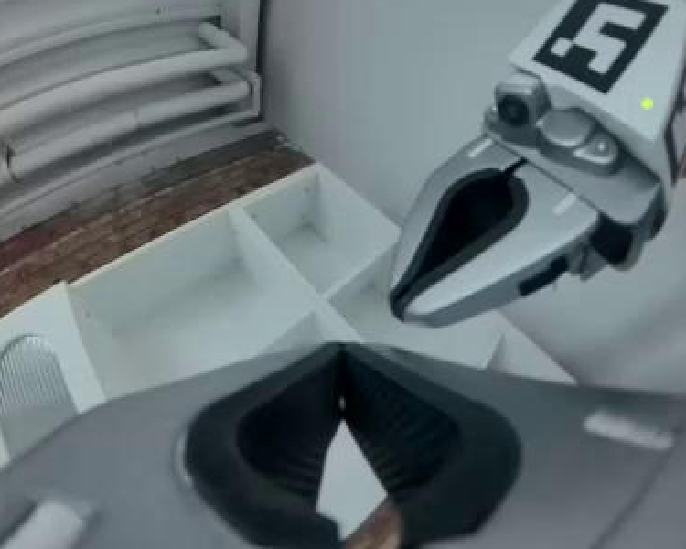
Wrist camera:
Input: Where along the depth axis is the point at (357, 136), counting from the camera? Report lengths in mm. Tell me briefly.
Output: The point at (357, 136) is at a depth of 973 millimeters.
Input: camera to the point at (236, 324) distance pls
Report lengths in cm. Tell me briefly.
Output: The camera sees the point at (236, 324) at a depth of 71.8 centimeters.
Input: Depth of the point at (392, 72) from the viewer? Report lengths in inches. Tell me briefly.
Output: From where the picture was taken, the point at (392, 72) is about 28.5 inches away.
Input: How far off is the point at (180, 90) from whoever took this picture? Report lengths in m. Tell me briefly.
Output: Along the camera's viewing axis, the point at (180, 90) is 0.982 meters out.
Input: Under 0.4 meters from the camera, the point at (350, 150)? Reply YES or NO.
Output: NO
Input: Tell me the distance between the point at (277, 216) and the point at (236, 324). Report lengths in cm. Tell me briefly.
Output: The point at (277, 216) and the point at (236, 324) sit about 32.0 centimeters from each other.
